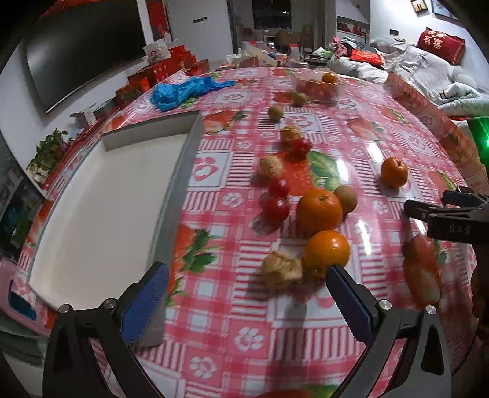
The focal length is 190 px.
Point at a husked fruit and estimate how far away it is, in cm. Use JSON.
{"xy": [281, 269], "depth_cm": 11.9}
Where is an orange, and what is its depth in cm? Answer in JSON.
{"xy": [327, 252], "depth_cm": 11.5}
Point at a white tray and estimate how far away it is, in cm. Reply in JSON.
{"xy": [183, 171], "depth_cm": 18.2}
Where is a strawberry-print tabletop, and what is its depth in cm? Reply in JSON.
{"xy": [316, 349], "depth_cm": 9.9}
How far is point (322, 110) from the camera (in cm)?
30.0
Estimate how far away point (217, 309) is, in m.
0.125
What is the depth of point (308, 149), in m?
0.206
